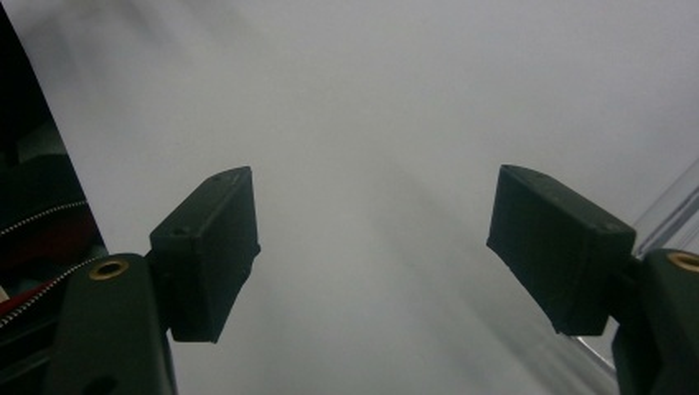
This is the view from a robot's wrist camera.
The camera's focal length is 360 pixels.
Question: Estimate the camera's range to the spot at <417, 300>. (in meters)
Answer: 0.162 meters.

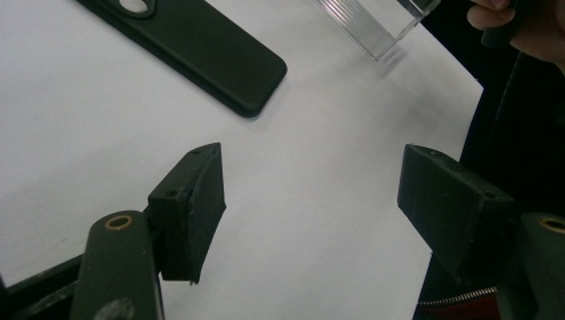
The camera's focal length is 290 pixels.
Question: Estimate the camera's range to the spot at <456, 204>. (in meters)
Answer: 0.078 meters.

